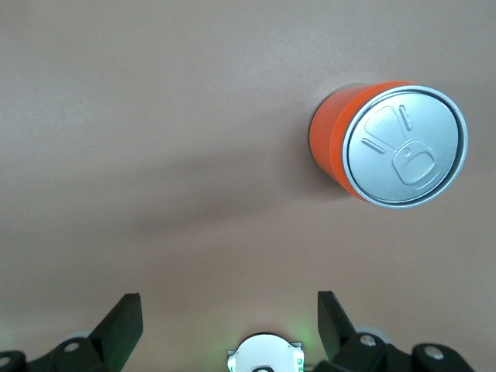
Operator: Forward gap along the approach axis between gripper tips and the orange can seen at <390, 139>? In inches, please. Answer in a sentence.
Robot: For the fingertips to be even with the orange can seen at <390, 139>, the arm must advance 9.3 in.
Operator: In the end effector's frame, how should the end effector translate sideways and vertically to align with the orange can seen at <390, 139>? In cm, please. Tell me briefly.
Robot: You'd move 19.6 cm to the right and 9.5 cm up.
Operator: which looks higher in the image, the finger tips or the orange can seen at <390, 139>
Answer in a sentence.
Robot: In the image, the orange can seen at <390, 139> appears higher than the finger tips.
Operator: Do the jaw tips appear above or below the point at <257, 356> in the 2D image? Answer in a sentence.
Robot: In the 2D image, the jaw tips are above the point at <257, 356>.
